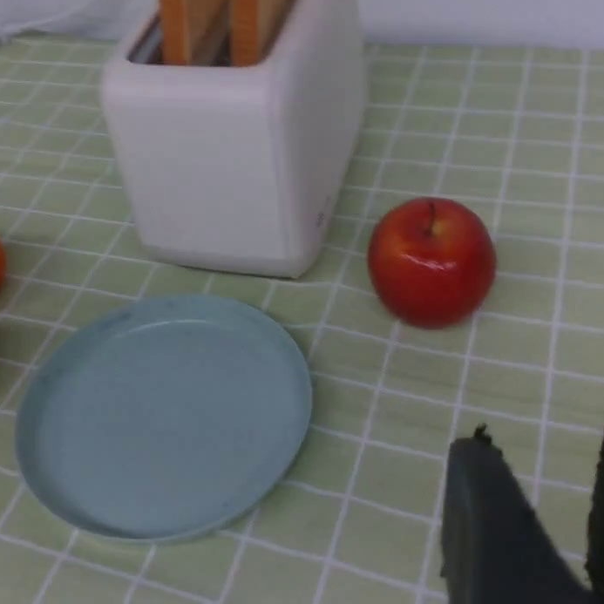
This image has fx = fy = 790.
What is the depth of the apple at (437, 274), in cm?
49.2
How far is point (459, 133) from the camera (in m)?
0.66
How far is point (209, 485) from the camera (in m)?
0.46
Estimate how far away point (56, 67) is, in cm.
86.5
